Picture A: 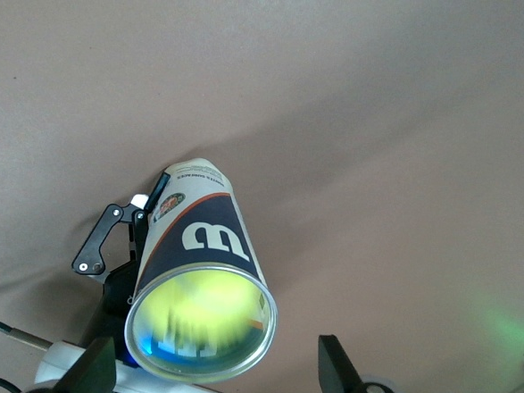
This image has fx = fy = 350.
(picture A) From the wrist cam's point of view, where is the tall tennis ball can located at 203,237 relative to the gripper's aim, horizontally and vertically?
The offset is 0.9 cm left and 4.6 cm up.
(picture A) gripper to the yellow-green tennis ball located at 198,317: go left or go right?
Left, I think.
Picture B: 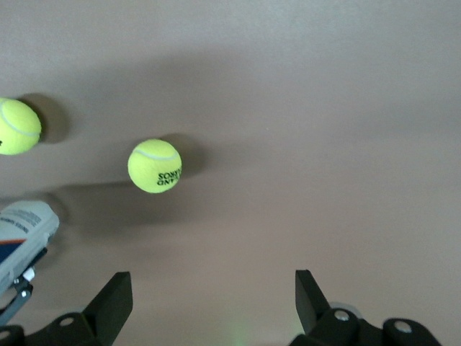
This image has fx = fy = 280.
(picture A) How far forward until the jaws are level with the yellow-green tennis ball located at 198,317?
Roughly 1.4 cm.
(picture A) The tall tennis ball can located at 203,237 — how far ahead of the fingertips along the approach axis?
Around 2.5 cm to go.
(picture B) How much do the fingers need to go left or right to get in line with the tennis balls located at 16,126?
Probably 24.2 cm left.
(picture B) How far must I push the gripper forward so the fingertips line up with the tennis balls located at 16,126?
Something like 17.6 cm.
